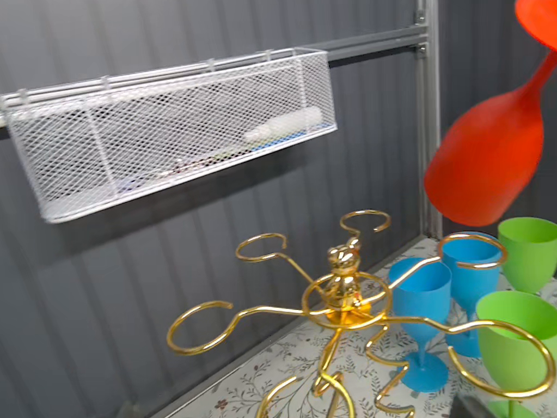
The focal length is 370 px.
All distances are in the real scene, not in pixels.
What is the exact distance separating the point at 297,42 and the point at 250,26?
0.09 m

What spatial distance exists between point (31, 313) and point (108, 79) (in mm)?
298

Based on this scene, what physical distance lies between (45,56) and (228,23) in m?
0.25

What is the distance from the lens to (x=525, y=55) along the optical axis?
66.2 cm

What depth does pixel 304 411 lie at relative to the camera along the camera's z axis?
54.1 centimetres

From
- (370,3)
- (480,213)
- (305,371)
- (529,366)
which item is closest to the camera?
(480,213)

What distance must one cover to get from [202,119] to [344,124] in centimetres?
36.9

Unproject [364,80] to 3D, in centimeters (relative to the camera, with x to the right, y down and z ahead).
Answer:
(17.8, -24.5, 74.0)

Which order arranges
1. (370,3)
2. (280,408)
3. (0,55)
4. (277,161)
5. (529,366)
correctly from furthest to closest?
1. (370,3)
2. (277,161)
3. (280,408)
4. (0,55)
5. (529,366)

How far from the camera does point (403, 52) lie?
2.591 ft

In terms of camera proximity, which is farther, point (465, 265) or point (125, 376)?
point (125, 376)

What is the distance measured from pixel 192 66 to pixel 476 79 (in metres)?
0.59

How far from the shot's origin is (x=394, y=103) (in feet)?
2.64

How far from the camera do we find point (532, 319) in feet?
1.38

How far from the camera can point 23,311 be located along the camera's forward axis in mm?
485

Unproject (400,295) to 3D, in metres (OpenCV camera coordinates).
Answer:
(0.165, 0.108, 0.483)

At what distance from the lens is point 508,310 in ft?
1.42

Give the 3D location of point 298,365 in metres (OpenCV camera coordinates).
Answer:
(0.035, 0.248, 0.620)

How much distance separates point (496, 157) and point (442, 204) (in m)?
0.07

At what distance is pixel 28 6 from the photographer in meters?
0.43

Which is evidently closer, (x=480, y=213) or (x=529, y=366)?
(x=480, y=213)

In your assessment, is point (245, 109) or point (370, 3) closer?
point (245, 109)

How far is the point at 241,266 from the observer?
0.66m
